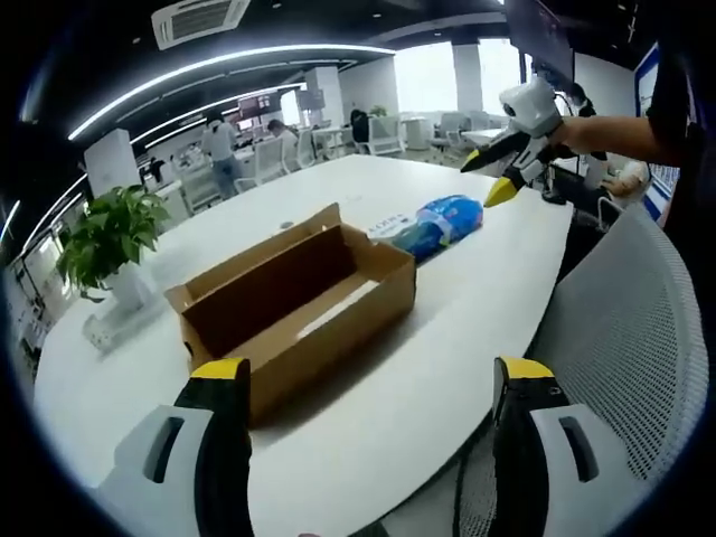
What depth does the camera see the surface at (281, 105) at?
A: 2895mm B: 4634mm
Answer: A
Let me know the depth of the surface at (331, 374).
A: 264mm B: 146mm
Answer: A
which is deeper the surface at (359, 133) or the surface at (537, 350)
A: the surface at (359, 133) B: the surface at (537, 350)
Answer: A
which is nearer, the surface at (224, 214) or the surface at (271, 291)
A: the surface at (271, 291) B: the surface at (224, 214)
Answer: A
